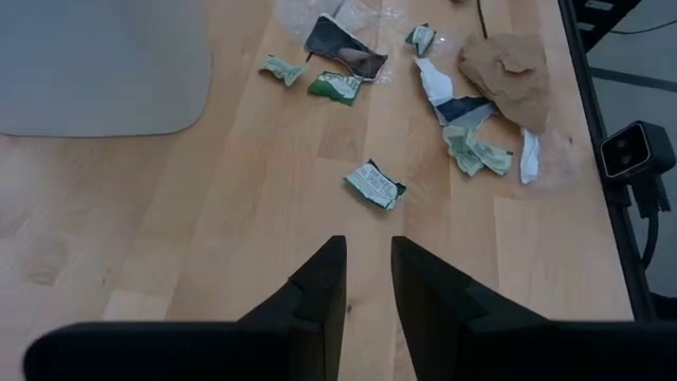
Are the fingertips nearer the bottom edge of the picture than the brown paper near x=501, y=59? yep
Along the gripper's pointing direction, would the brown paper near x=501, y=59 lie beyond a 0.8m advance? nope
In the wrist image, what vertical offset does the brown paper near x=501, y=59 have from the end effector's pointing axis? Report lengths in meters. 0.067m up
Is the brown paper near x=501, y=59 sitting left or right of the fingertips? right
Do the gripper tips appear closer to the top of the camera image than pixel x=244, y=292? yep
